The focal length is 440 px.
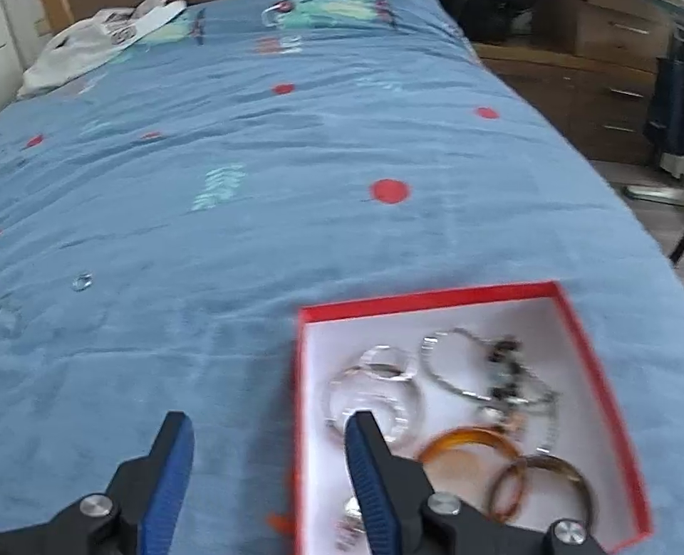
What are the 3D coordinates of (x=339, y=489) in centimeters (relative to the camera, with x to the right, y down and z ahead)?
(0.2, 13.0, 25.0)

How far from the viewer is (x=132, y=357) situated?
1.052ft

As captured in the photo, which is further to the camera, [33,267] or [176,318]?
[33,267]

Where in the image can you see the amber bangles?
(539,484)

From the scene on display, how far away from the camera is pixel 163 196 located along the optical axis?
499 mm

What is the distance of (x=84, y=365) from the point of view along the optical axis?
0.32 metres

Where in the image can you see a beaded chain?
(511, 377)

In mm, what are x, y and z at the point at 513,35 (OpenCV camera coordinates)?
(690, -924, 1407)

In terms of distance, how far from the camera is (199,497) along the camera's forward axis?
0.24m

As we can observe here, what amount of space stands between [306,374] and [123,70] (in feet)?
3.69

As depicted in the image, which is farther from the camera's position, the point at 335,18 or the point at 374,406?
the point at 335,18

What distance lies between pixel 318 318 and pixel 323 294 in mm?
45

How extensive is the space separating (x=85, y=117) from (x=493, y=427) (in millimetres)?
929

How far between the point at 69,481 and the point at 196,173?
40.8 centimetres

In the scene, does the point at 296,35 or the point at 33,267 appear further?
the point at 296,35

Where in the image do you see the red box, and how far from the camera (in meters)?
(425, 299), 0.322 meters

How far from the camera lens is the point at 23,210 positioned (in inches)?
20.14

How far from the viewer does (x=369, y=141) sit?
0.57 m

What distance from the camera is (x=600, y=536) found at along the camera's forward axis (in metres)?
0.20

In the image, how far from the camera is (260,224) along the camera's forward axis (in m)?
0.45
